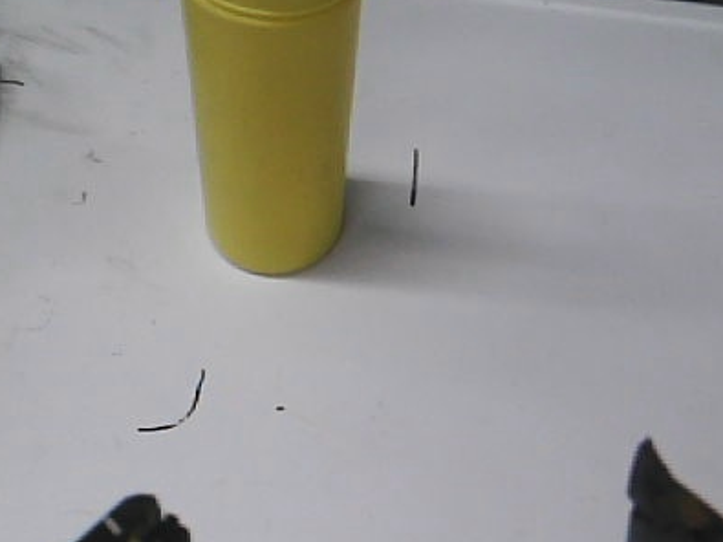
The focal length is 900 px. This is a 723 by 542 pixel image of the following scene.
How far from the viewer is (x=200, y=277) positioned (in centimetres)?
40.4

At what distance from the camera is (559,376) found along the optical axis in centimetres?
38.9

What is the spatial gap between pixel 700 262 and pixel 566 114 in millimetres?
109

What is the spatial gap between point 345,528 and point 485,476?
0.061 metres

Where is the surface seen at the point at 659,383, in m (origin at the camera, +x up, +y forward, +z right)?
(-0.049, 0.390, 0.131)

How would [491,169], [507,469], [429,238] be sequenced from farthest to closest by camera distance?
[491,169]
[429,238]
[507,469]

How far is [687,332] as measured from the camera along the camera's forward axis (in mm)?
407

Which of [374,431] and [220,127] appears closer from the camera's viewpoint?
[220,127]

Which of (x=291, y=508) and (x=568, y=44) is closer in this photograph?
(x=291, y=508)

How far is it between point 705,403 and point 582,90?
19.3cm

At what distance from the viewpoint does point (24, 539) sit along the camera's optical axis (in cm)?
33.1

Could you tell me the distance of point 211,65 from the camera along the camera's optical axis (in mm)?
313

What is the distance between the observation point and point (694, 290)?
1.383 ft

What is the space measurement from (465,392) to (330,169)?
11.0 cm

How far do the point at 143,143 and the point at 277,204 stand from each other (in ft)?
0.374

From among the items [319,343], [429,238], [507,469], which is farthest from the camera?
[429,238]

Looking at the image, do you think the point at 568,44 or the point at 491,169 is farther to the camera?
the point at 568,44

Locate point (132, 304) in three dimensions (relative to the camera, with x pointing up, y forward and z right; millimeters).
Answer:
(-15, 393, -99)

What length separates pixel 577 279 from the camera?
420 millimetres

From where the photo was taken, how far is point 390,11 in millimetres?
521

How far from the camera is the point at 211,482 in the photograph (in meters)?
0.349

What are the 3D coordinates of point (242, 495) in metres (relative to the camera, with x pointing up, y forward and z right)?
(-0.087, 0.347, -0.046)

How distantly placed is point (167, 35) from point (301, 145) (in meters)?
0.189
